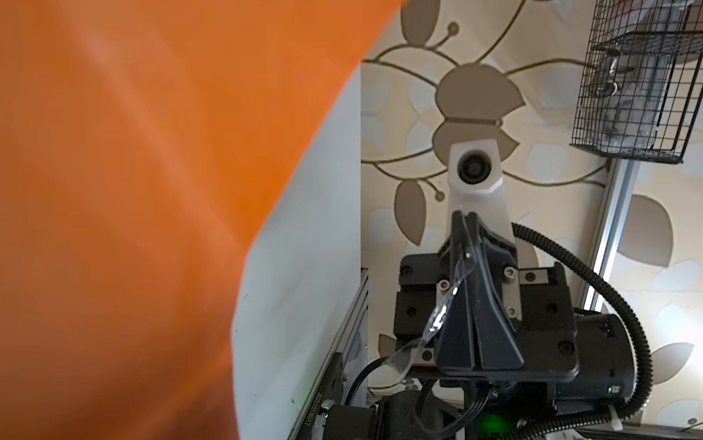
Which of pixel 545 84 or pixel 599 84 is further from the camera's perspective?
pixel 545 84

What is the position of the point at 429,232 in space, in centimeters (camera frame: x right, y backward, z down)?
(14.1, -61.1, 2.3)

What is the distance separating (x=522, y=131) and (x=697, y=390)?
1.905ft

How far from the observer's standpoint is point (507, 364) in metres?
0.171

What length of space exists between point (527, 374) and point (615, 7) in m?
0.427

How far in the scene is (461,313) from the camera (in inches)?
6.68

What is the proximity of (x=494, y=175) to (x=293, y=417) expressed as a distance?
10.75 inches

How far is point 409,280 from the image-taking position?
22.6cm

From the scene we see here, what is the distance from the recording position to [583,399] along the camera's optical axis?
215 mm

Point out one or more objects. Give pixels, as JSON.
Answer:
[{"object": "barely discernible clear strip", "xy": [439, 314]}]

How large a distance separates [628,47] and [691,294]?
0.430 m

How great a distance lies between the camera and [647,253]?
0.521 meters

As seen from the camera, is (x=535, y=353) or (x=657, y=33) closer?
(x=535, y=353)

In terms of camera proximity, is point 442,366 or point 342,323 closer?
point 442,366

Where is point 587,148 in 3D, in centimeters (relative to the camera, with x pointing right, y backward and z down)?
(31.2, -43.5, -8.8)

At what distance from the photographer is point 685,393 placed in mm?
561

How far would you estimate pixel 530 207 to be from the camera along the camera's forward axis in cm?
55.3

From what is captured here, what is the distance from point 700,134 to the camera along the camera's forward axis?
18.21 inches
